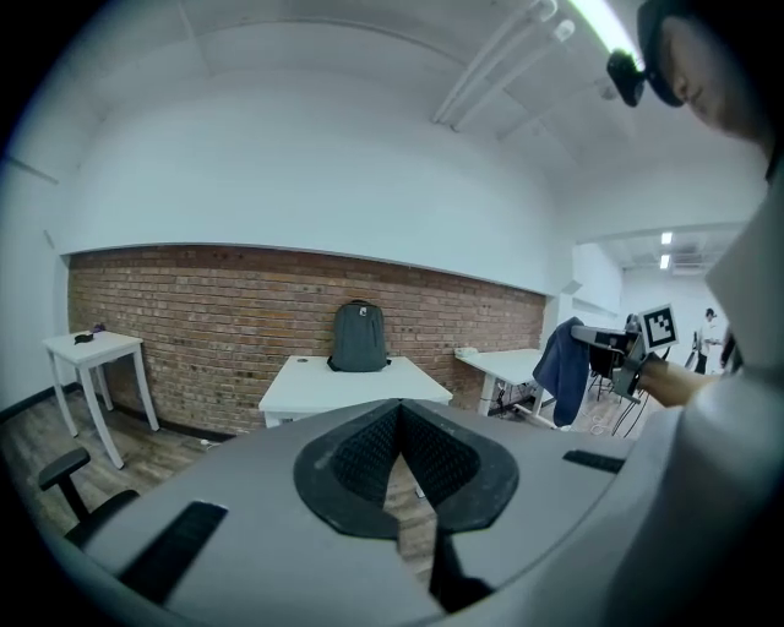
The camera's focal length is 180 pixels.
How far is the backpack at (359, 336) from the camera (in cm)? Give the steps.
Real size ≈ 29.2 cm
Edge pixels: (333, 336), (385, 336)
Size in the image = 385 − 333 = 52 px
Depth = focal length × real size / size in the image = 180 × 29.2 / 52 = 101.1 cm
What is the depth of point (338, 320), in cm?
104.9
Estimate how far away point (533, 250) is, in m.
1.567
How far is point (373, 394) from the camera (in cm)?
73.3
